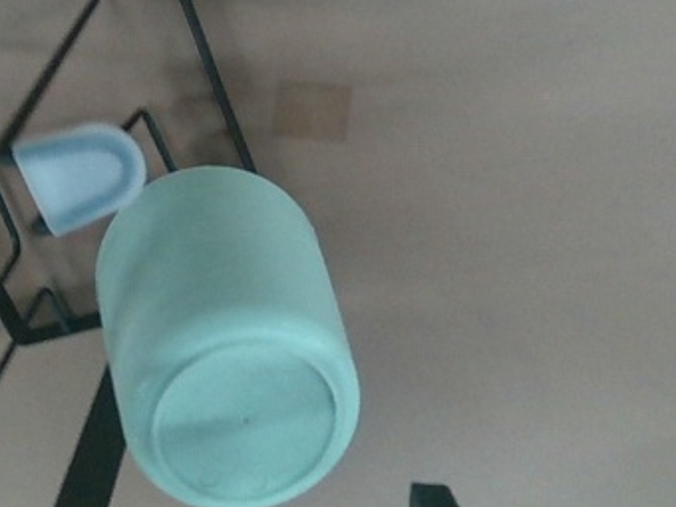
[request] Between the green cup at (225, 338) and the spot at pixel (52, 440), which is at greater depth?
[reply] The spot at pixel (52, 440).
